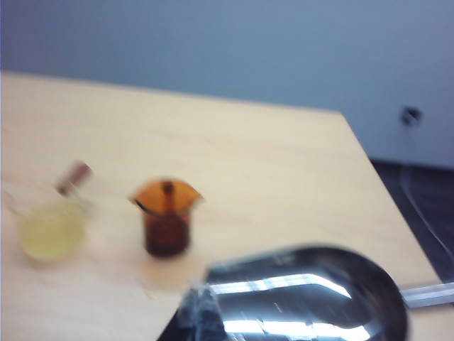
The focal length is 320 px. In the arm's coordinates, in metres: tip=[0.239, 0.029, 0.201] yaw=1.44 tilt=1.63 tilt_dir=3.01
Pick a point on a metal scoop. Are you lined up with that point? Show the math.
Metal scoop: pixel (312, 298)
Going straight down, the gripper lands: below the picture
Gap right in the picture ≈ 0.094 m
Gap up in the picture ≈ 0.137 m
Picture right, in the arm's axes = (cos(yaw), sin(yaw)) = (cos(1.44), sin(1.44)) = (0.130, 0.991)
Picture up, in the arm's axes = (-sin(yaw), cos(yaw)) = (-0.991, 0.130)
Move = gap right * picture right + gap up * picture up = 0.094 * (0.130, 0.991) + 0.137 * (-0.991, 0.130) = (-0.124, 0.111) m
Target = tip + move = (0.239, 0.029) + (-0.124, 0.111) = (0.115, 0.140) m
Distance to move = sqrt((-0.124)^2 + 0.111^2) = 0.166 m
Lined up (within 0.02 m)? 0.166 >= 0.02, so no
